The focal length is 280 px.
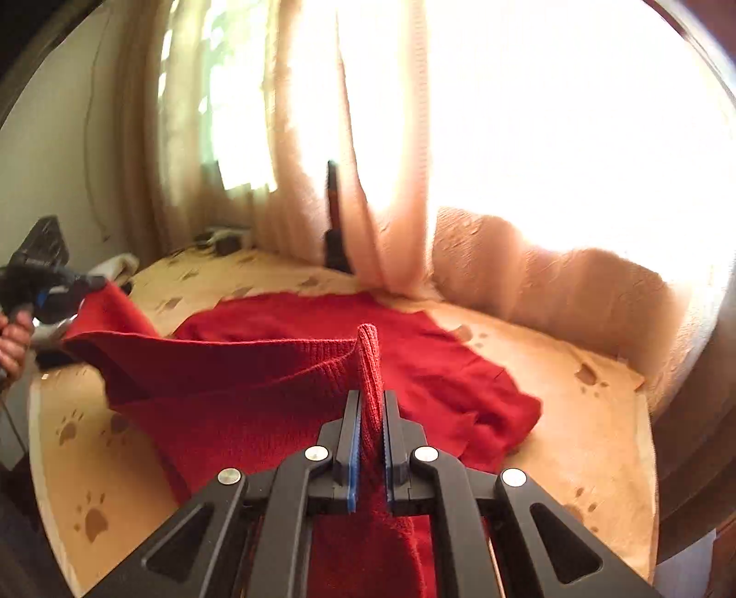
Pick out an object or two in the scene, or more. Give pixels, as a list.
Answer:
- red sweater (285,387)

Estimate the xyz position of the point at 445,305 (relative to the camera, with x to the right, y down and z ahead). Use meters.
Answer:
(0.120, -0.031, 0.453)

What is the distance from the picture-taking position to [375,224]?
0.38 metres

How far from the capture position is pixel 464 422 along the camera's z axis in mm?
238

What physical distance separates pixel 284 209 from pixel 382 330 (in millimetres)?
327

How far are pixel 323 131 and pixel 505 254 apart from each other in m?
0.37

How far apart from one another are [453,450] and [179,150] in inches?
39.52

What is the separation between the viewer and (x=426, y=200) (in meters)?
0.34

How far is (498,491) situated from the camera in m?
0.06

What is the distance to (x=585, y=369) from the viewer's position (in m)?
0.32

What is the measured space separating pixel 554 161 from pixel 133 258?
832mm

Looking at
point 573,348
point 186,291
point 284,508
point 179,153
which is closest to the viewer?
point 284,508

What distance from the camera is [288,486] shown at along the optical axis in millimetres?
61

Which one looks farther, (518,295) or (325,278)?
(325,278)

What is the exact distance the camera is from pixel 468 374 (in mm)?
295

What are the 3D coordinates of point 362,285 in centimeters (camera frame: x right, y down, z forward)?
(-1.7, -6.8, 50.3)

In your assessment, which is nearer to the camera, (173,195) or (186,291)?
(186,291)

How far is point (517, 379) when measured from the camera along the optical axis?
12.43 inches
